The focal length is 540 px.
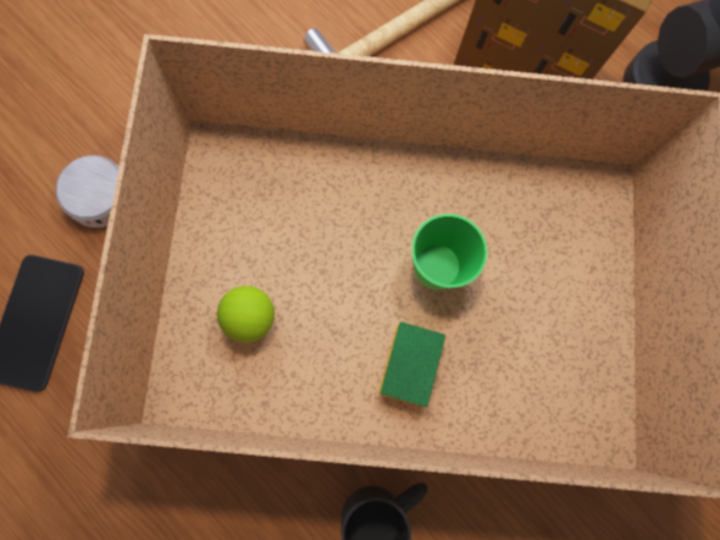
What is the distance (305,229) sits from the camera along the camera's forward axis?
0.692 m

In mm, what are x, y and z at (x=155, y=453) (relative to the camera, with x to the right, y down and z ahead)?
(-240, 216, 625)

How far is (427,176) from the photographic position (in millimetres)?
715

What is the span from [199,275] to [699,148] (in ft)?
1.934

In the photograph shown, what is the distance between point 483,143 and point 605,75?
0.709ft

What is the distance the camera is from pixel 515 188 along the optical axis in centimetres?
71.6

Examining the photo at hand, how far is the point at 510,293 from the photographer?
68.3cm

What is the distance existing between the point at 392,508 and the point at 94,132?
0.607m

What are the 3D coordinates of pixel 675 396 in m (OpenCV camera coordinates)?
(0.341, 0.137, 0.581)

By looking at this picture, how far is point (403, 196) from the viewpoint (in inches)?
27.86

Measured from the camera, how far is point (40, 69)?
2.403ft

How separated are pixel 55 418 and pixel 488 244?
570mm

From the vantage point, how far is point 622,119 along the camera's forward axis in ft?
2.049

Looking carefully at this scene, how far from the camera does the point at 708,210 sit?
1.850 ft

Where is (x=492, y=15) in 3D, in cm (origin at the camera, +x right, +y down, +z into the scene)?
(15.6, -29.8, 64.6)

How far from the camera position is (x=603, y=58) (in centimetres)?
62.3
